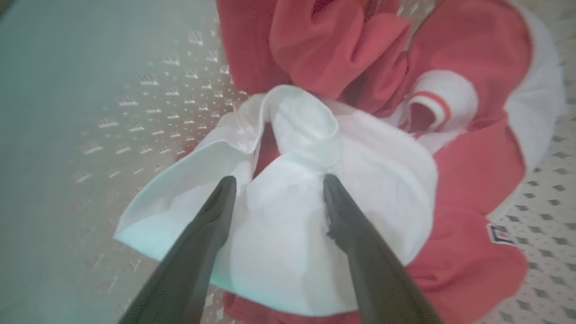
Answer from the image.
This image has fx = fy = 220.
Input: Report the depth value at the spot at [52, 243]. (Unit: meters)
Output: 0.212 m.
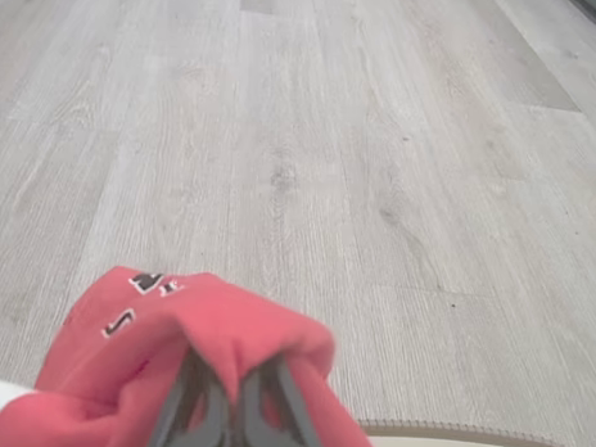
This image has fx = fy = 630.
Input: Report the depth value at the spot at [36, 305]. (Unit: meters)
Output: 0.718 m.
